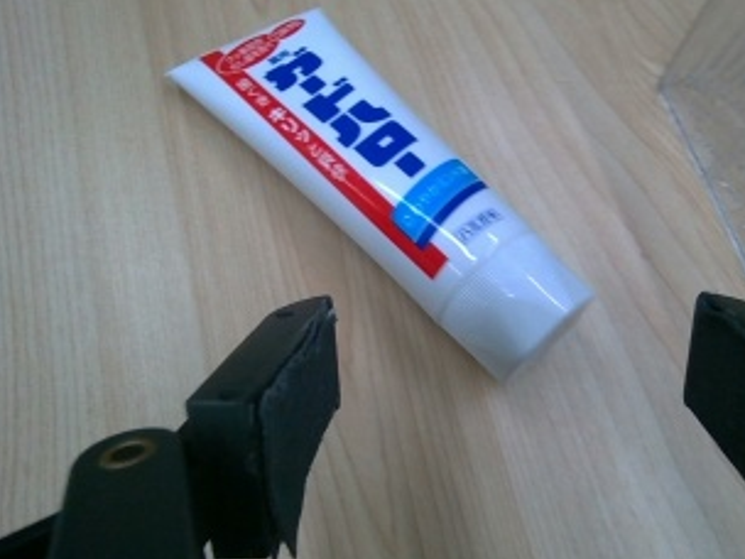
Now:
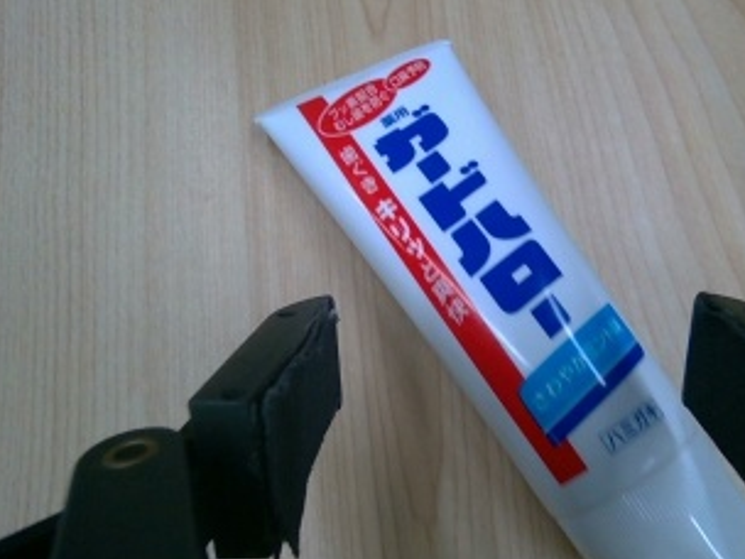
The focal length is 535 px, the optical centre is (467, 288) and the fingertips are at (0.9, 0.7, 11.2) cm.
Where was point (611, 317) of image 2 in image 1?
[458, 165]
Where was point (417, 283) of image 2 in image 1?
[306, 159]
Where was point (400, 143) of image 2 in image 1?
[285, 73]
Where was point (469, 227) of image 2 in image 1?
[343, 118]
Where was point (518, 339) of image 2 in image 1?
[386, 181]
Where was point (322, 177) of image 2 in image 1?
[223, 102]
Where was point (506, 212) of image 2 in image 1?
[371, 105]
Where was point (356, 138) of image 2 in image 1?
[249, 73]
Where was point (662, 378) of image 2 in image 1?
[507, 204]
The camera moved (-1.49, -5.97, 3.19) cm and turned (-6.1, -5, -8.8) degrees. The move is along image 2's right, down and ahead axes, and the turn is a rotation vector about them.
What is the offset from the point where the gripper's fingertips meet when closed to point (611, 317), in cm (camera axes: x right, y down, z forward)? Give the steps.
In image 1: (458, 165)
Lens distortion: small
Corrected for the turn = (458, 165) rotated by (6.1, 5, 8.8) degrees = (529, 107)
Disparity in y = 107 - 317 = -210 px
Pixels from centre = 107 - 288 = -181 px
Depth = (focal length × move down - pixels from centre × move ahead) / disparity = (535 × (-5.97) - (-181) × 3.19) / (-210) = (-3193.95 - (-577.39)) / (-210) = -2616.56 / (-210) = 12.5 cm
Right of the camera = (x - centre x) × depth / focal length = (611 - 467) × 12.5 / 535 = 3.4 cm
Down from the camera = (y - centre y) × depth / focal length = (317 - 288) × 12.5 / 535 = 0.7 cm
From the fingertips = (right, down, depth) - fingertips = (3.4, 0.7, 12.5) - (0.9, 0.7, 11.2) = (2.5, 0.0, 1.3) cm
Between the fingers? maybe
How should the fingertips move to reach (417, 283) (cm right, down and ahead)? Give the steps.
In image 1: (306, 159)
Lens distortion: small
Corrected for the turn = (306, 159) rotated by (6.1, 5, 8.8) degrees = (377, 80)
Disparity in y = 80 - 283 = -203 px
Pixels from centre = 80 - 288 = -208 px
Depth = (focal length × move down - pixels from centre × move ahead) / disparity = (535 × (-5.97) - (-208) × 3.19) / (-203) = (-3193.95 - (-663.52)) / (-203) = -2530.43 / (-203) = 12.5 cm
Right of the camera = (x - centre x) × depth / focal length = (417 - 467) × 12.5 / 535 = -1.2 cm
Down from the camera = (y - centre y) × depth / focal length = (283 - 288) × 12.5 / 535 = -0.1 cm
From the fingertips = (right, down, depth) - fingertips = (-1.2, -0.1, 12.5) - (0.9, 0.7, 11.2) = (-2.1, -0.8, 1.3) cm
Between the fingers? maybe
